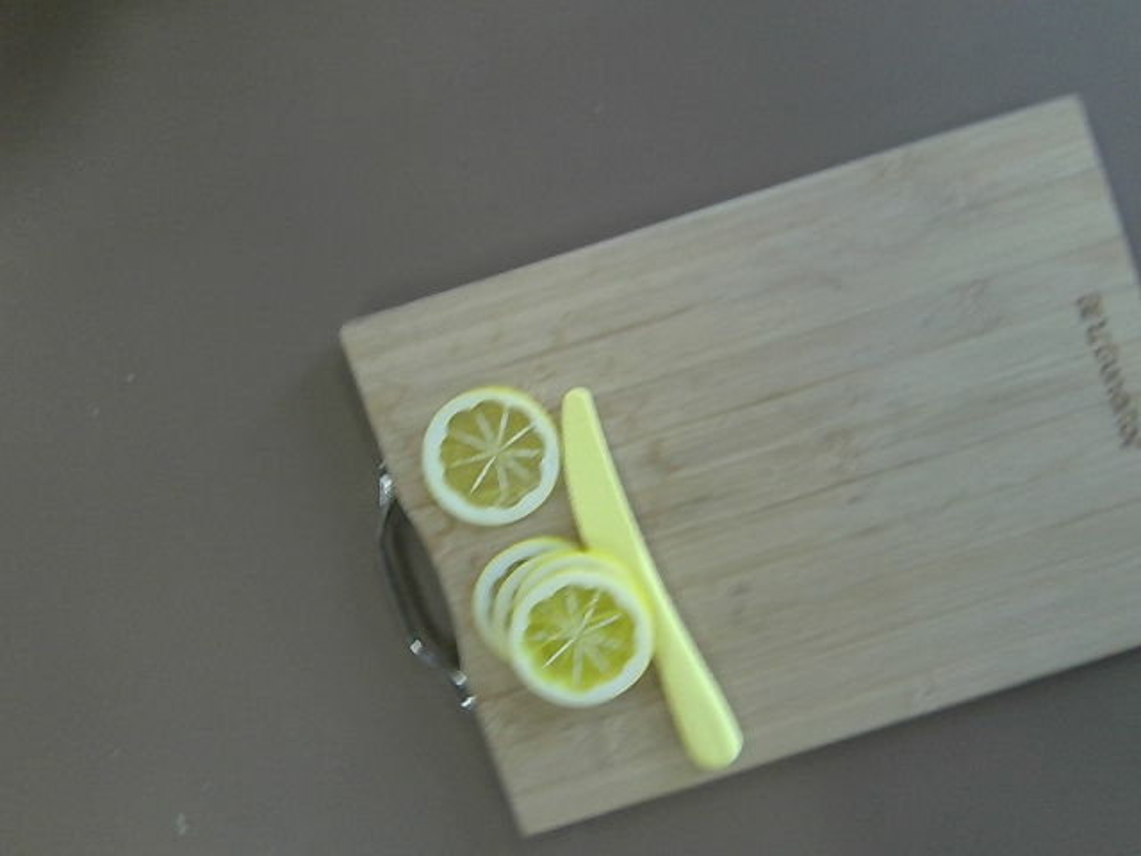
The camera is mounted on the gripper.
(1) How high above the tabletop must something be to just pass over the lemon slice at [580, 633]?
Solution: 1.3 inches
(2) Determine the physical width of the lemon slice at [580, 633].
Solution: 2.3 inches
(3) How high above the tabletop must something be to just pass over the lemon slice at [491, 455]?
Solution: 0.8 inches
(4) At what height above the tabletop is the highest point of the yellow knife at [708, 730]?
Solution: 0.9 inches
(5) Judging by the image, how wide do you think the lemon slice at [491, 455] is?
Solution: 2.2 inches
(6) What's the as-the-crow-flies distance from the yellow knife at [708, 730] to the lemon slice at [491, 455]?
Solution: 5.8 inches
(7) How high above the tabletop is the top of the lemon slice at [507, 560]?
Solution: 0.8 inches
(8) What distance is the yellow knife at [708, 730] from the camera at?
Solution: 13.8 inches
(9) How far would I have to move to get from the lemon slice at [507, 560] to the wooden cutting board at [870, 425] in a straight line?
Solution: 6.5 inches
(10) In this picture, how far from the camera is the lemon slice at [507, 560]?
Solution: 13.9 inches
